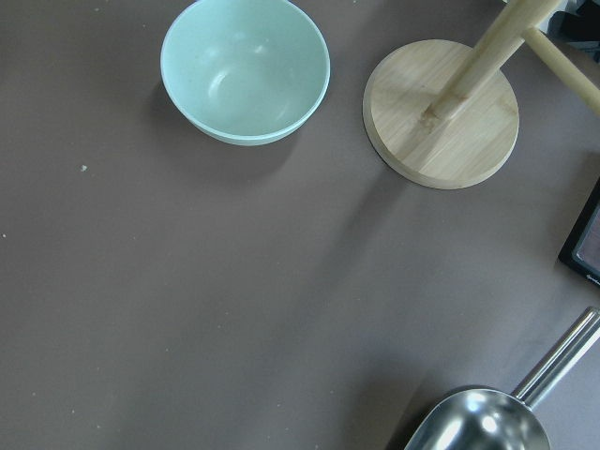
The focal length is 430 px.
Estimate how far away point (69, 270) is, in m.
0.350
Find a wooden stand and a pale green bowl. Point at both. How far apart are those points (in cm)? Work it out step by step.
Wooden stand: pixel (441, 112), depth ~ 39.1 cm
Pale green bowl: pixel (245, 63), depth ~ 39.4 cm
Difference in the image plane ~ 18.3 cm
Depth difference = 39.4 - 39.1 = 0.3 cm
Total distance = sqrt(difference in the image plane**2 + depth difference**2) = sqrt(18.3**2 + 0.3**2) = 18.3 cm
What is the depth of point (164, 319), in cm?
34.8
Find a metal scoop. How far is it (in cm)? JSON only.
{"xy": [473, 419], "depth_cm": 33.3}
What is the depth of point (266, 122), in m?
0.387
